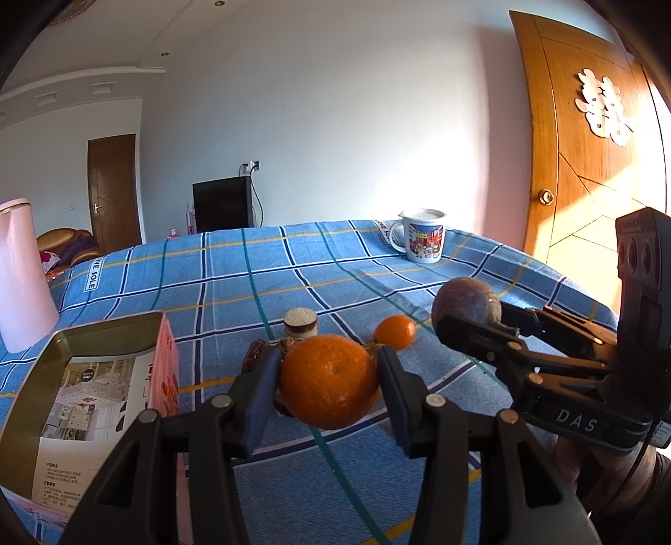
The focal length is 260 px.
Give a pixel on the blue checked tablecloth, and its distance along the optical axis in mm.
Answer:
[235, 285], 376 mm

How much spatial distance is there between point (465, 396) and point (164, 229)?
12.004 feet

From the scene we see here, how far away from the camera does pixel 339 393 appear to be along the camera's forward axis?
0.320ft

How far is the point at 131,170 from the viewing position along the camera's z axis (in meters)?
2.93

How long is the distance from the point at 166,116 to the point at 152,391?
3.55 metres

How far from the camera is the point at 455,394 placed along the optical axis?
17.5 centimetres

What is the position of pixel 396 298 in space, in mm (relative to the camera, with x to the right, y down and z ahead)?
(90, 15, 329)

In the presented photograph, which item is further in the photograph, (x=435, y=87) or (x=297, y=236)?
(x=435, y=87)

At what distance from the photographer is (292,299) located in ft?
1.10

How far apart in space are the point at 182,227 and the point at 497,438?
10.099 feet

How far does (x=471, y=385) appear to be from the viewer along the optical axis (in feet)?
0.59

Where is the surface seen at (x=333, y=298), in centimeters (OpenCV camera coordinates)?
(0.6, 1.5, 34.1)

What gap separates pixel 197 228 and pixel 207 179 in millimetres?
471

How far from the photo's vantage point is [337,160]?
1.30 meters

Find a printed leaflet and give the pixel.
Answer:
[92, 403]

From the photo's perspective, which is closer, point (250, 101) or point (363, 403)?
point (363, 403)

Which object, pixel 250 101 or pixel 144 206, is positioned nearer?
pixel 250 101

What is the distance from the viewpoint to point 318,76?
3.753ft

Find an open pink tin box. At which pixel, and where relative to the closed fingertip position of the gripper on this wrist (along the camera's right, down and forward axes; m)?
[166, 356], offset (-0.127, 0.020, 0.037)

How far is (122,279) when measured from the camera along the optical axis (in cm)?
34.2
